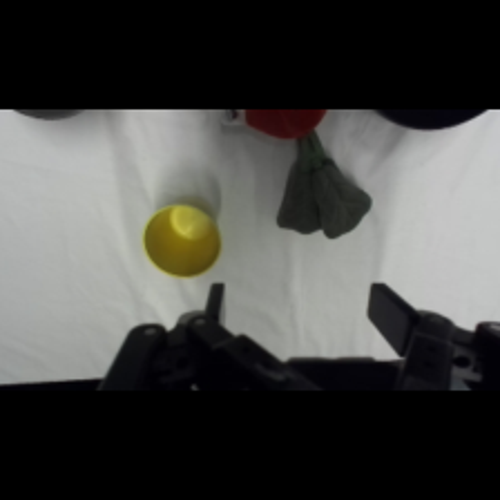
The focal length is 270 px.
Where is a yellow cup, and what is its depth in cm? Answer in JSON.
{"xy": [181, 239], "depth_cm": 34.6}
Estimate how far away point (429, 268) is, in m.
0.39
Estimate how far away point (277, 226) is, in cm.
35.0
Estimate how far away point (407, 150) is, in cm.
32.0
